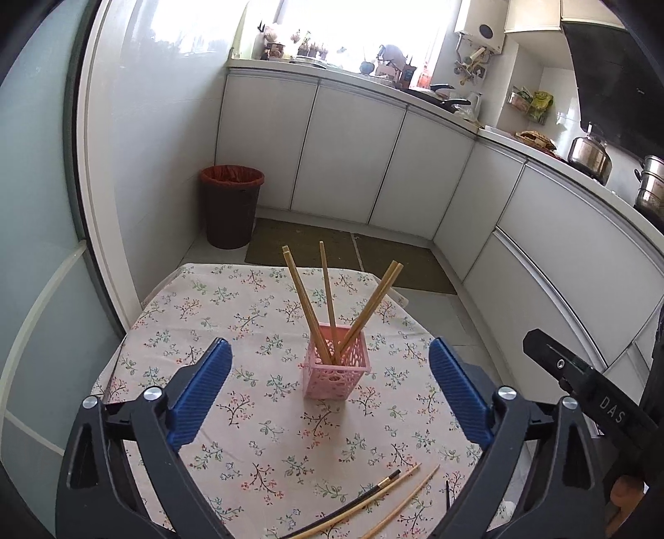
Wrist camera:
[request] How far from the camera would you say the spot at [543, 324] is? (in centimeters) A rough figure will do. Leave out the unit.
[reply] 61
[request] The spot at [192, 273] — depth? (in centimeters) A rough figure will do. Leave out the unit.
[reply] 48
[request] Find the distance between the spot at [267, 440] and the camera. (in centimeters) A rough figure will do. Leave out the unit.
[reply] 29
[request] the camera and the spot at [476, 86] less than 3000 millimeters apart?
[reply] yes
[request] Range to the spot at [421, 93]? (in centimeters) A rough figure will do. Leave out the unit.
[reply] 102
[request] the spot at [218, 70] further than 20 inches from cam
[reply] yes
